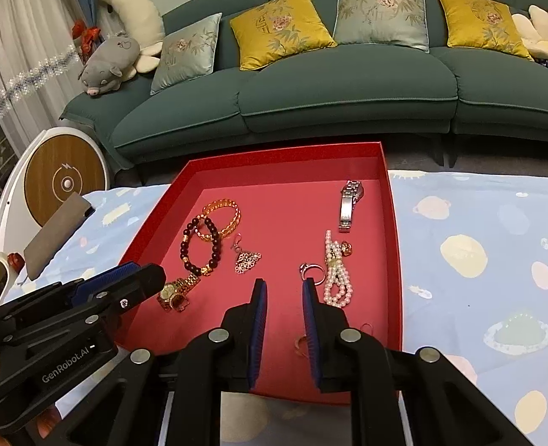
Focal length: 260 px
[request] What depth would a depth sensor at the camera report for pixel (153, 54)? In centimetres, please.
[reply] 116.8 centimeters.
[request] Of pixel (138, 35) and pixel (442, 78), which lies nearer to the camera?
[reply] Pixel (442, 78).
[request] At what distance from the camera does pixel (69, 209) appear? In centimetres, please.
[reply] 43.8 centimeters.
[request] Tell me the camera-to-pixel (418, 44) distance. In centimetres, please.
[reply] 73.7 centimeters.
